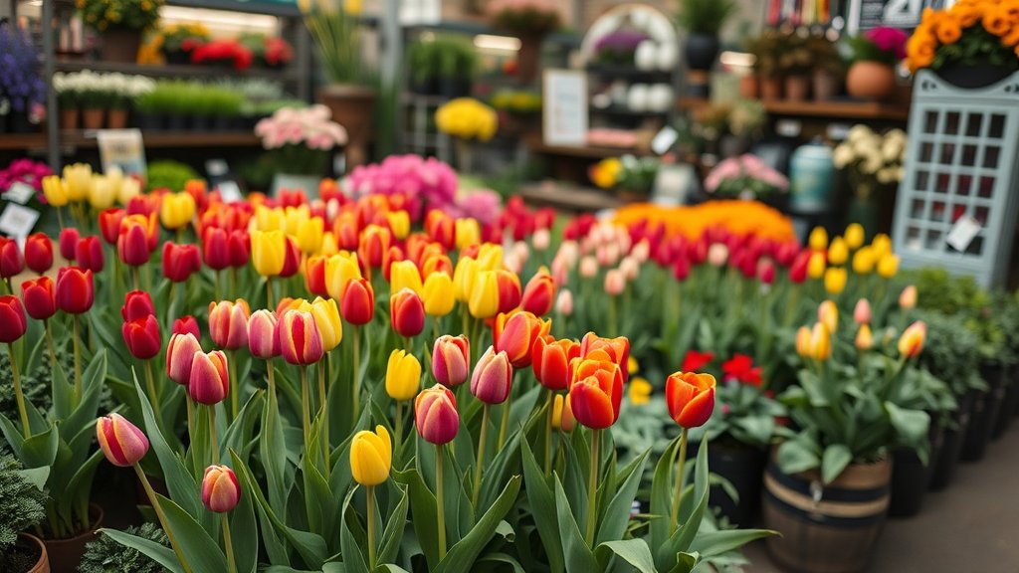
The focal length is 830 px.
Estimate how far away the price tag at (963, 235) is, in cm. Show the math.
Endpoints: (974, 217), (951, 248)
Real size ≈ 15.7 cm
Size in pixels = √((974 - 951)² + (248 - 217)²) = 39 px
Depth = focal length · real size / size in pixels = 830 · 15.7 / 39 = 334.1 cm
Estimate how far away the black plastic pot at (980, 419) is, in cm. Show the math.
Endpoints: (1000, 364), (970, 462)
Real size ≈ 37.8 cm
Size in pixels = √((1000 - 970)² + (462 - 364)²) = 102 px
Depth = focal length · real size / size in pixels = 830 · 37.8 / 102 = 307.6 cm
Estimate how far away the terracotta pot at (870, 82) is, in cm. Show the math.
Endpoints: (845, 80), (895, 80)
Real size ≈ 25.0 cm
Size in pixels = 895 - 845 = 50 px
Depth = focal length · real size / size in pixels = 830 · 25.0 / 50 = 415.0 cm
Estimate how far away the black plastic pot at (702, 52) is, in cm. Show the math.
Endpoints: (702, 34), (702, 71)
Real size ≈ 22.8 cm
Size in pixels = 71 - 34 = 37 px
Depth = focal length · real size / size in pixels = 830 · 22.8 / 37 = 511.5 cm
